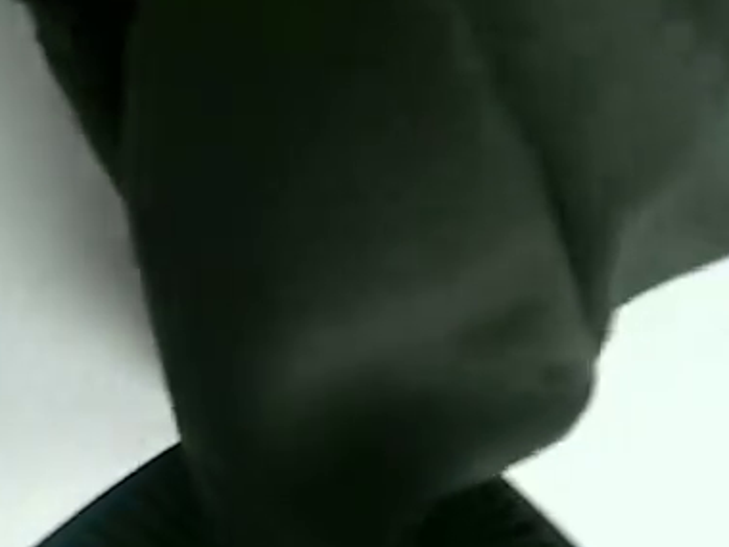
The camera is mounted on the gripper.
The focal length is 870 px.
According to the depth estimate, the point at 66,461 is 12.7 cm from the camera.
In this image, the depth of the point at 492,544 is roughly 10.0 cm.
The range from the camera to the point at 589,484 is 13.1 cm.
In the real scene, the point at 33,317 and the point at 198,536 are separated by 3.8 cm, point to point.
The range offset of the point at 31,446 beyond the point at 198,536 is 2.3 cm.
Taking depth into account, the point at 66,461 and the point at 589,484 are 7.8 cm apart.
